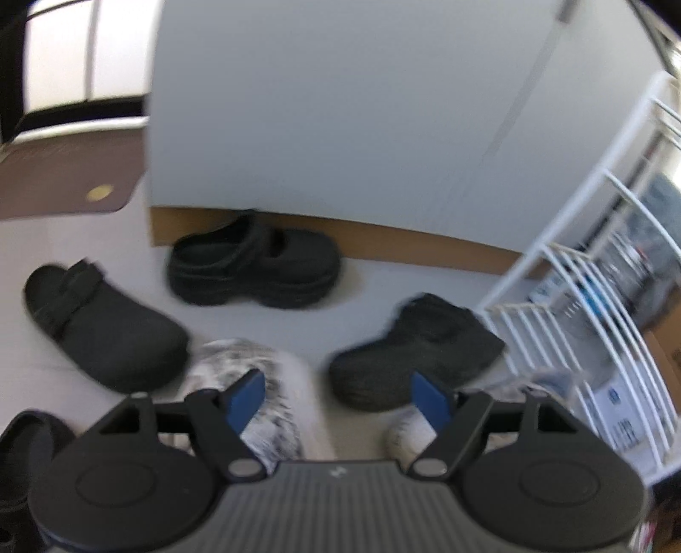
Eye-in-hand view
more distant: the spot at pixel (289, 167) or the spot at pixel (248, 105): The spot at pixel (289, 167)
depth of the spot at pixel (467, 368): 37.9cm
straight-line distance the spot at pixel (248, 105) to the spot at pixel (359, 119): 14.3cm
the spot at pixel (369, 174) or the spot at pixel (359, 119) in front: The spot at pixel (359, 119)
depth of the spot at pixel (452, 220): 54.6cm
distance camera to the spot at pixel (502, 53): 29.8cm
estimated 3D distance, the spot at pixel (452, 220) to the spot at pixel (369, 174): 20.4cm
